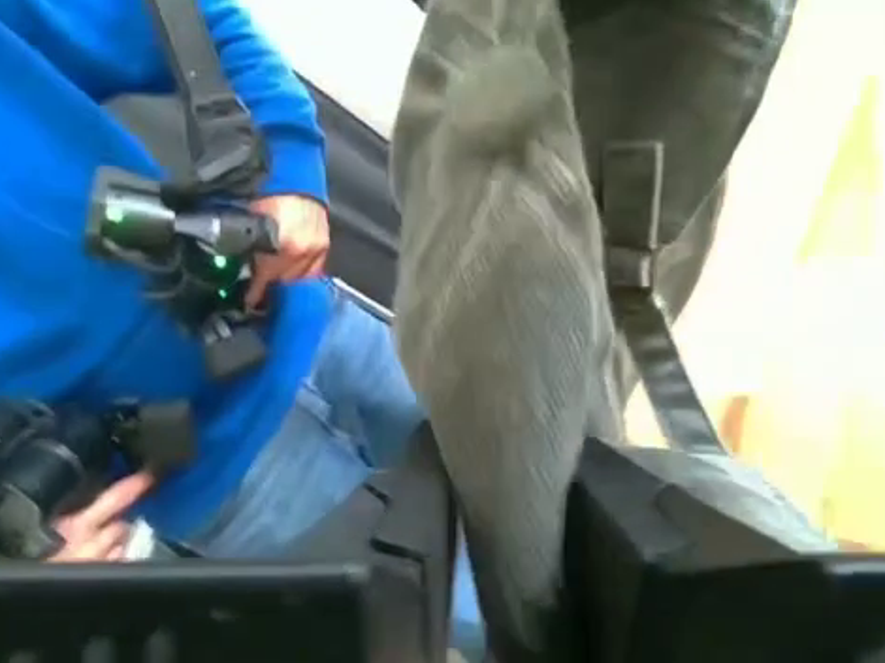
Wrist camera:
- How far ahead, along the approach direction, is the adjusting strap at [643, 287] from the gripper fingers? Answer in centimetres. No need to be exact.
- Roughly 7 centimetres.
